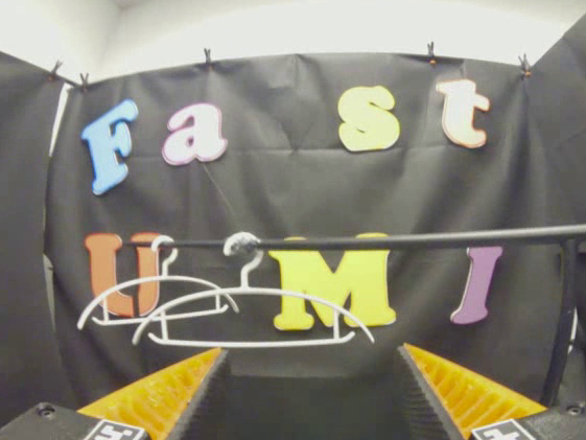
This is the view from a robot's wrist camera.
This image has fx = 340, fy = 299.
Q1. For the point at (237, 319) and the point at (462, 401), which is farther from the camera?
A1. The point at (237, 319).

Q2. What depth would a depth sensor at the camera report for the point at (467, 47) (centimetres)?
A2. 114.9 centimeters.

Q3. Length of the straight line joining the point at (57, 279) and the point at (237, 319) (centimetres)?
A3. 62.2 centimeters.

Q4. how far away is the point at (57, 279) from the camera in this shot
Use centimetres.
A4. 88.9 centimeters.

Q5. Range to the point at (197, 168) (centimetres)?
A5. 100.1 centimeters.

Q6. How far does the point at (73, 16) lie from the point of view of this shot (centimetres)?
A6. 153.2 centimeters.

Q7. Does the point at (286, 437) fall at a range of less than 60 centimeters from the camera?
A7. No.

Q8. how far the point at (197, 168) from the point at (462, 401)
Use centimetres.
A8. 100.6 centimeters.

